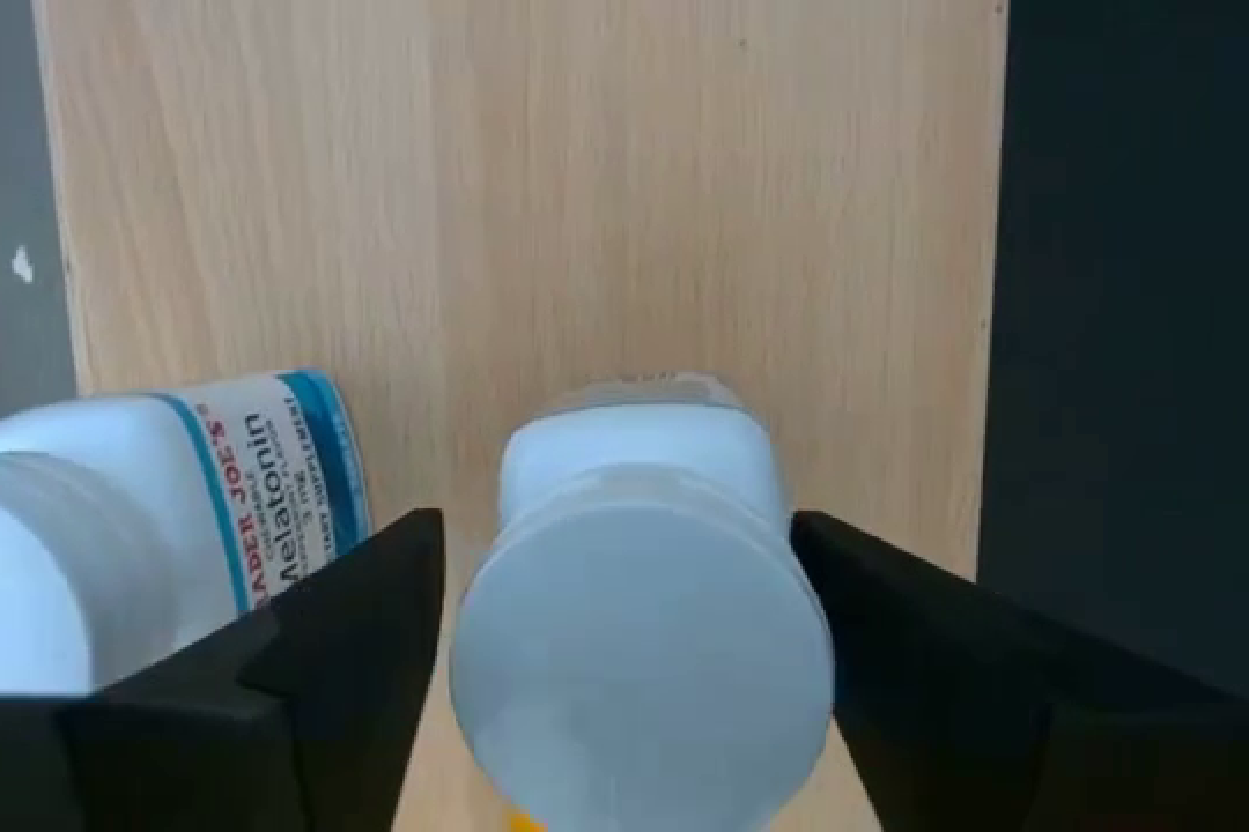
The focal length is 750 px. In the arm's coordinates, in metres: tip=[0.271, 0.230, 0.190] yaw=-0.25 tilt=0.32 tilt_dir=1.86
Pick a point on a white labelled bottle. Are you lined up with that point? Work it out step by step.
White labelled bottle: at (86, 532)
Where the gripper would land: (623, 553)
Gap right in the image: about -0.062 m
Gap up in the image: about 0.007 m
Image right, in the arm's axes = (cos(yaw), sin(yaw)) = (cos(-0.25), sin(-0.25)) = (0.969, -0.247)
Image up, in the arm's axes = (-sin(yaw), cos(yaw)) = (0.247, 0.969)
Move = gap right * image right + gap up * image up = -0.062 * (0.969, -0.247) + 0.007 * (0.247, 0.969) = (-0.058, 0.022) m
New position = tip + move = (0.271, 0.230) + (-0.058, 0.022) = (0.213, 0.252) m
Distance to move = sqrt((-0.058)^2 + 0.022^2) = 0.062 m
Lined up (within 0.02 m)? 0.062 >= 0.02, so no
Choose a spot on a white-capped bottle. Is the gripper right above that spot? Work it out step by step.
White-capped bottle: at (641, 613)
Where the gripper would land: (623, 553)
Gap right in the image: about 0.004 m
Gap up in the image: about 0.003 m
Image right, in the arm's axes = (cos(yaw), sin(yaw)) = (cos(-0.25), sin(-0.25)) = (0.969, -0.247)
Image up, in the arm's axes = (-sin(yaw), cos(yaw)) = (0.247, 0.969)
Move = gap right * image right + gap up * image up = 0.004 * (0.969, -0.247) + 0.003 * (0.247, 0.969) = (0.005, 0.002) m
New position = tip + move = (0.271, 0.230) + (0.005, 0.002) = (0.276, 0.232) m
Distance to move = sqrt(0.005^2 + 0.002^2) = 0.005 m
Lined up (within 0.02 m)? 0.005 < 0.02, so yes
